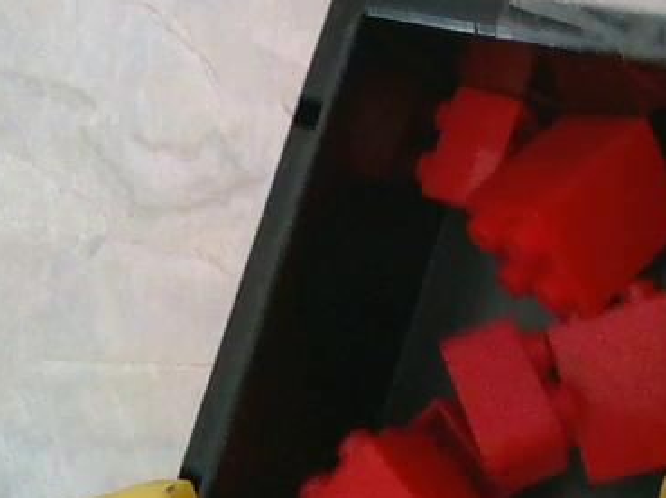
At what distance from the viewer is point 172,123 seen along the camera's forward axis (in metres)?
0.29

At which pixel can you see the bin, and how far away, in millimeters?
(269, 336), 165 millimeters

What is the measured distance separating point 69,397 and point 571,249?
0.22m

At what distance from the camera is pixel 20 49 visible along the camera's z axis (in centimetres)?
34.5

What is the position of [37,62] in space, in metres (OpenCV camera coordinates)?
(-0.133, -0.085, 0.338)

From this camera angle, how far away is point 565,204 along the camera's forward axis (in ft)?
0.51

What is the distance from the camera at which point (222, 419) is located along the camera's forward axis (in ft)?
0.54

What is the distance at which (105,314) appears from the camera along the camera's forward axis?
0.975 feet

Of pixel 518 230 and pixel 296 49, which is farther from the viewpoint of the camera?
pixel 296 49

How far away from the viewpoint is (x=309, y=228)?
0.544ft

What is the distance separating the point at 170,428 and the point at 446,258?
0.416 ft

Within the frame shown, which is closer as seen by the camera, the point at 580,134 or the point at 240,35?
the point at 580,134

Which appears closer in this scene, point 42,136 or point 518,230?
point 518,230

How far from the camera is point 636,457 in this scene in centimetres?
15.7

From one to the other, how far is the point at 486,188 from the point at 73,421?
205mm

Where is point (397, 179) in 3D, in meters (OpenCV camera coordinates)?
(0.018, -0.019, 0.192)

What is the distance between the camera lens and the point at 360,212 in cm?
18.2

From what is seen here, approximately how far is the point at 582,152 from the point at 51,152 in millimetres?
244
